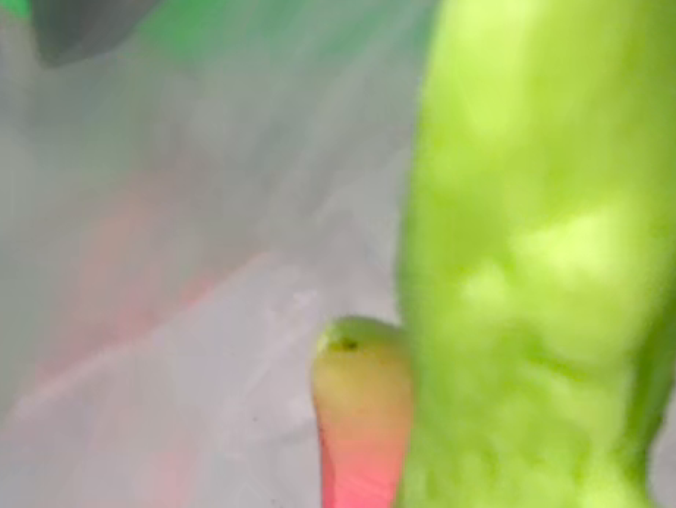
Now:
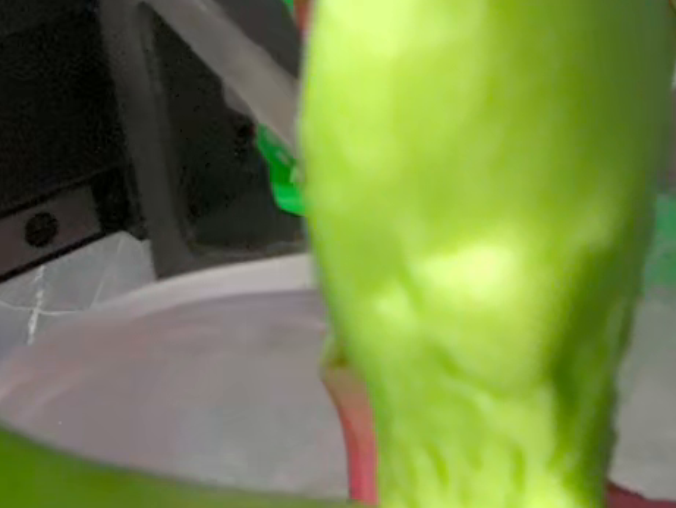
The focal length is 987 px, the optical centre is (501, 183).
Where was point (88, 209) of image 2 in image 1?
moved
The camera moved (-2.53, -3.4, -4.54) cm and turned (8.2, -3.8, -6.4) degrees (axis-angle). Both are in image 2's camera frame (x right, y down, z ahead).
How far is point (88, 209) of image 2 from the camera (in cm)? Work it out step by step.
Same point in image 1: it moved, so can't triangulate
Estimated depth: about 15.2 cm
